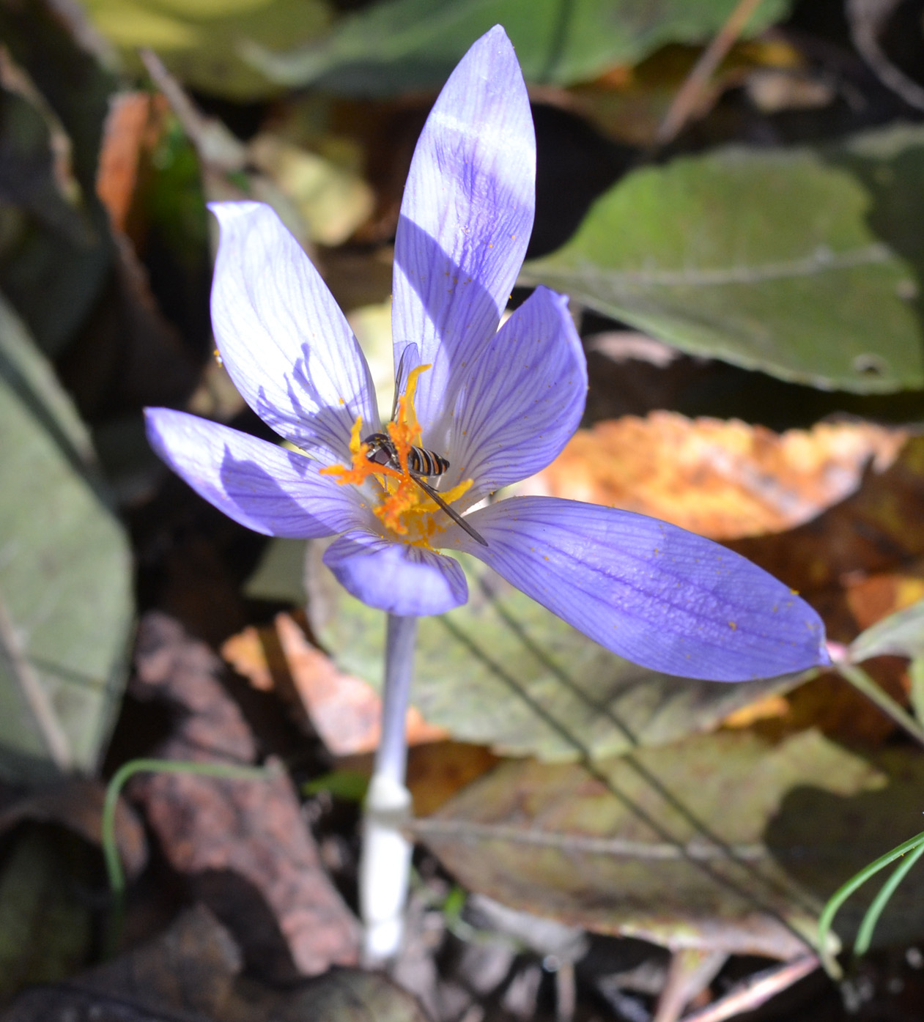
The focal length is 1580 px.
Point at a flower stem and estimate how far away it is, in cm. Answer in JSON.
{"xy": [387, 807], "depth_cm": 20.4}
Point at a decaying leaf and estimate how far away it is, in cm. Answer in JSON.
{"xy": [525, 675], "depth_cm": 21.6}
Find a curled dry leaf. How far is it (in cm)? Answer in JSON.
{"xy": [716, 470], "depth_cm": 23.6}
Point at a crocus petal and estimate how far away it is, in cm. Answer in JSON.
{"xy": [465, 216], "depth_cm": 18.1}
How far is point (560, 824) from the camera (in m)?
0.214
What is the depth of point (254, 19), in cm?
27.3
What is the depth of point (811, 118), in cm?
28.5
